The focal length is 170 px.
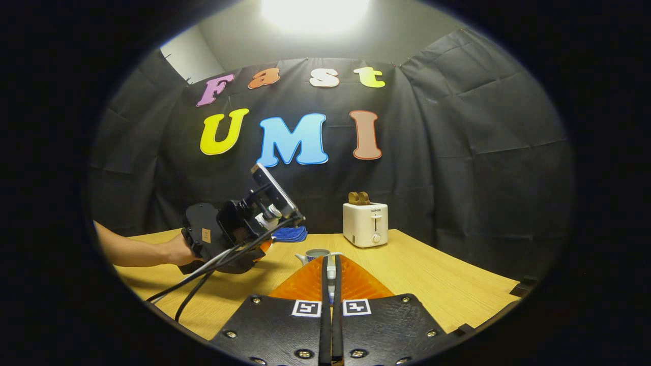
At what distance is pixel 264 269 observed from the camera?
343 millimetres

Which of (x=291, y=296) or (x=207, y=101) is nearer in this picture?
(x=291, y=296)

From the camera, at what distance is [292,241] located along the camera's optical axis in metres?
0.601

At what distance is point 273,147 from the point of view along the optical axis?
765mm

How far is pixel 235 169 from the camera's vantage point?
0.741 m

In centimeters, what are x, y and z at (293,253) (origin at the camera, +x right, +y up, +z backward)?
(-10.7, -24.2, -47.8)

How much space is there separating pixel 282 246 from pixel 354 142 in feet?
2.116

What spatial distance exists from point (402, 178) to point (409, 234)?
1.052ft

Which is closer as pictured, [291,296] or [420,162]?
[291,296]

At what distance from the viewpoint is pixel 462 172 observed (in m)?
0.485

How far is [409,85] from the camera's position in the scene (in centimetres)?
76.0

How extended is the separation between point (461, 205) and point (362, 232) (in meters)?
0.425

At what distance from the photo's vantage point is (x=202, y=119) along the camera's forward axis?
0.746m

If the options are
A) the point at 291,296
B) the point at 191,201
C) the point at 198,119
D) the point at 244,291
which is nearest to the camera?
the point at 291,296

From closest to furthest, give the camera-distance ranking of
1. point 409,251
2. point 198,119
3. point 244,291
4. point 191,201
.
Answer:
point 244,291
point 409,251
point 191,201
point 198,119

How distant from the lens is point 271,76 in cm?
87.2

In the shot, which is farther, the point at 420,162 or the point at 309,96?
the point at 309,96

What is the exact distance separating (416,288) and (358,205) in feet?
1.346

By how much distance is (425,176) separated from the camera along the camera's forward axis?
66.1 centimetres

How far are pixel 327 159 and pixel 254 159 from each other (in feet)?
1.220

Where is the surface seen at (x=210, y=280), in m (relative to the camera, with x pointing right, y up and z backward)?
(-0.259, -0.235, -0.231)

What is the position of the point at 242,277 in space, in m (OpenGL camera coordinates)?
(-0.194, -0.236, -0.281)

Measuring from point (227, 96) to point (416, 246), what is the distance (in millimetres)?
1425
